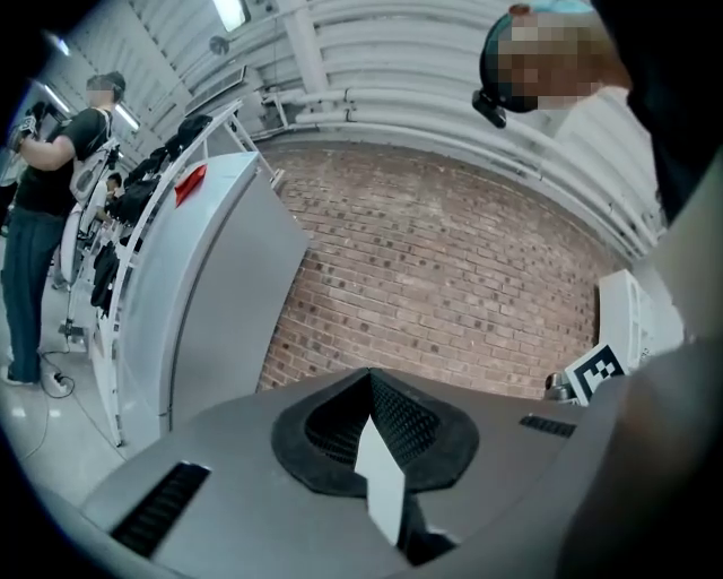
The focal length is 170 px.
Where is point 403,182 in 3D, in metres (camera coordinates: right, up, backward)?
(0.253, 0.694, -1.020)

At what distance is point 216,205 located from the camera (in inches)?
13.51

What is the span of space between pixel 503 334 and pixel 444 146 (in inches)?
54.55

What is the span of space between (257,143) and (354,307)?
7.017 ft

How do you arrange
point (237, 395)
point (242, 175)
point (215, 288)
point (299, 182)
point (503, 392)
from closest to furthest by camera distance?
point (242, 175) → point (215, 288) → point (237, 395) → point (503, 392) → point (299, 182)

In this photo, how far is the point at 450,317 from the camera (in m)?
0.792

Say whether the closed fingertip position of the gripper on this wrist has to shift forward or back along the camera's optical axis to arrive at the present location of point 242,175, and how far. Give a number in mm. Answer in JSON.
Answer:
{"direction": "forward", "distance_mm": 268}

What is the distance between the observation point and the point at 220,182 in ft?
1.187

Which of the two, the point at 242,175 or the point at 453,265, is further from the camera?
the point at 453,265

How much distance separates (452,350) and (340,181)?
1.241 m

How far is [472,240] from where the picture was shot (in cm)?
87.9

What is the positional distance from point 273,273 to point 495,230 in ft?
4.095

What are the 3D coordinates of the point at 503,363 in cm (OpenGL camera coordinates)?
(71.4, -39.9, -70.2)

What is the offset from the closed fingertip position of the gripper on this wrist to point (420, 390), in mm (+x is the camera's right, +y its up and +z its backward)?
(19, 1, 34)

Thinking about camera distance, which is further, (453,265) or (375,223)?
(375,223)

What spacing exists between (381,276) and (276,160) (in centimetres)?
147.2

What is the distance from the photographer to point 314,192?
42.03 inches

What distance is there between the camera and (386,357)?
2.545 feet

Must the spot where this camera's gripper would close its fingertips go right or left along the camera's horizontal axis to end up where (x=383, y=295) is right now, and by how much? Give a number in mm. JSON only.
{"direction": "right", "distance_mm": 81}

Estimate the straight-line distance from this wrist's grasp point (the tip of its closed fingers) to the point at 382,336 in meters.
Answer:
0.720

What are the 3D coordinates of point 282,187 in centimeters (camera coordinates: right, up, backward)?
(-63.3, 76.3, -112.2)

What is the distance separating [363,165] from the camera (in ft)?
3.598

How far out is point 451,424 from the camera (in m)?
0.048

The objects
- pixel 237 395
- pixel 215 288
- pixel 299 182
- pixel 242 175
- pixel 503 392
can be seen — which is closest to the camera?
pixel 242 175

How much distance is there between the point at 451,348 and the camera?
0.755 meters

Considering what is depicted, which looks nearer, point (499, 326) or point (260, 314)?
point (260, 314)

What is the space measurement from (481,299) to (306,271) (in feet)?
3.146
